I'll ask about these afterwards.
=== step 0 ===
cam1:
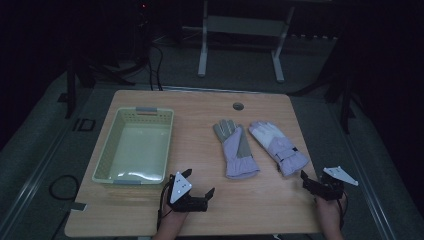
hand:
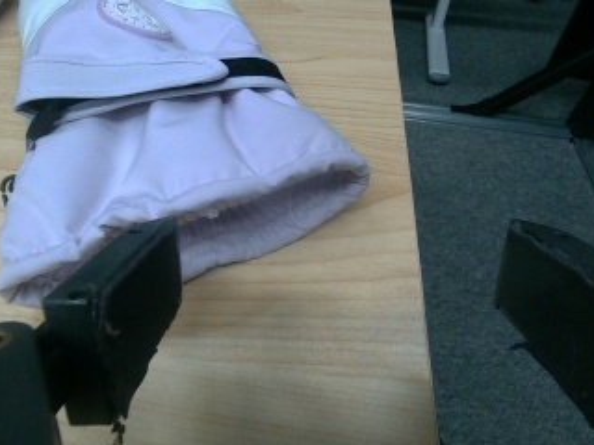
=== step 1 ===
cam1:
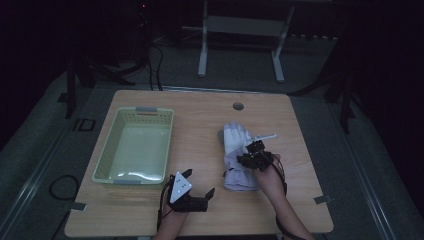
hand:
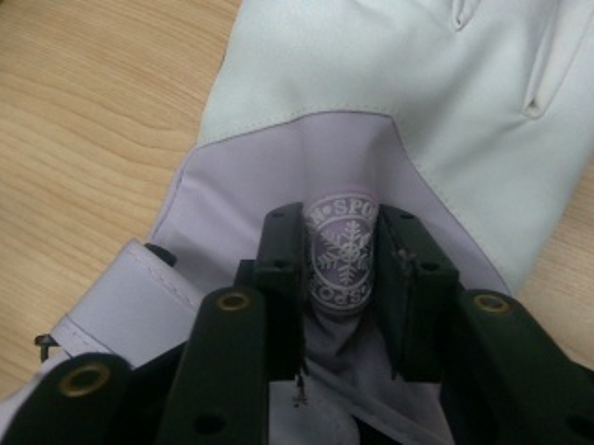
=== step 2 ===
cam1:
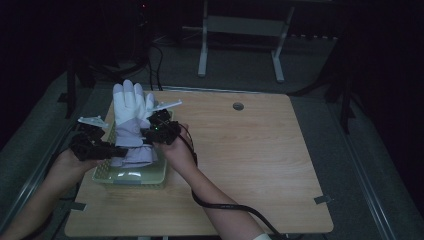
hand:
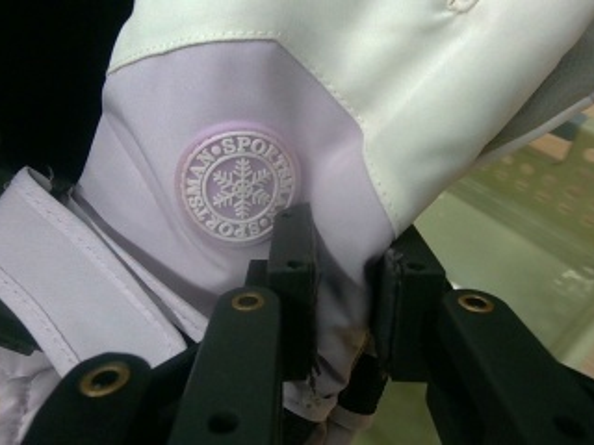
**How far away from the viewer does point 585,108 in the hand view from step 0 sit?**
It's 44.4 inches away.

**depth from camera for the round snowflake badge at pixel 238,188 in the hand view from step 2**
3.6 inches from the camera.

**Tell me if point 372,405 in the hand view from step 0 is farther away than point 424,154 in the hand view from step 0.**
No.

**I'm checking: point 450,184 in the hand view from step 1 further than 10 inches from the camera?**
No.

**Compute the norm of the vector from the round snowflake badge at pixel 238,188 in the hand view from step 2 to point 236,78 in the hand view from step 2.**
Close to 0.9 inches.

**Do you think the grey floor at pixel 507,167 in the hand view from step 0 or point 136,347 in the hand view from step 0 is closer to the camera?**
I'd say point 136,347 in the hand view from step 0.

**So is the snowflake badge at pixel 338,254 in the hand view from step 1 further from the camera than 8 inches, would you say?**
No.

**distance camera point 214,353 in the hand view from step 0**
4.7 inches or so.

